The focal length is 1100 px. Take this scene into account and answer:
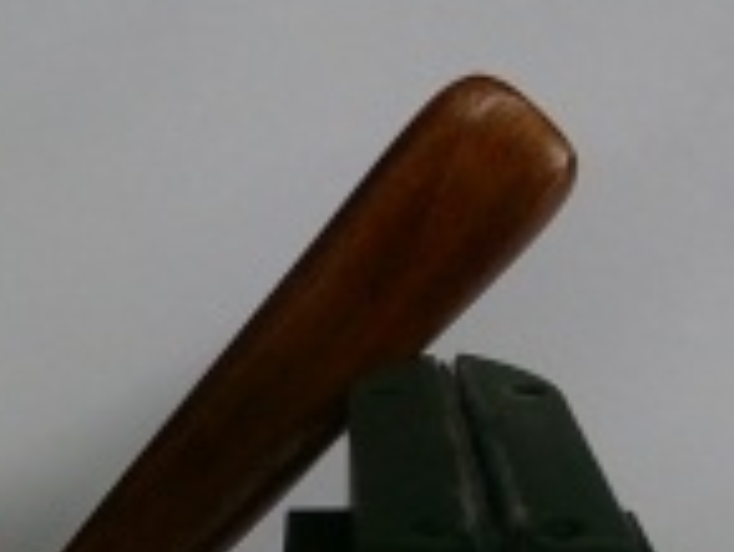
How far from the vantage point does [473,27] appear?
0.239 m

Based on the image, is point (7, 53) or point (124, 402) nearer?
point (124, 402)

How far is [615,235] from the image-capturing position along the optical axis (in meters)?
0.212

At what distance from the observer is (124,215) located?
0.666 ft

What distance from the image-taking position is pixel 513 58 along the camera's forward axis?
0.235 metres

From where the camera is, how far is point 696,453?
18.7 cm

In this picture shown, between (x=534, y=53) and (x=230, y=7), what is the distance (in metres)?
0.064

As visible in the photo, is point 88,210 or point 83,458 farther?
point 88,210

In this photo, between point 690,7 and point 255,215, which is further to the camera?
point 690,7

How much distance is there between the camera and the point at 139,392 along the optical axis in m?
0.183

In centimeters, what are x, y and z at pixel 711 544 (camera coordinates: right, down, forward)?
(5.7, 4.4, 17.8)

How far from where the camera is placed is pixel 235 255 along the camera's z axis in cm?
20.1

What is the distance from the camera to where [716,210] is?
21.8cm

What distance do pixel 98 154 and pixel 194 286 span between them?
35 millimetres

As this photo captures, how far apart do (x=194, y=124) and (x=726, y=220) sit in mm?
105

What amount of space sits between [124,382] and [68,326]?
0.048 feet

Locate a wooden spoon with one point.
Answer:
(291, 397)

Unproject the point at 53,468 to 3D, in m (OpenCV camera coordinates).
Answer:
(-0.051, 0.031, 0.174)
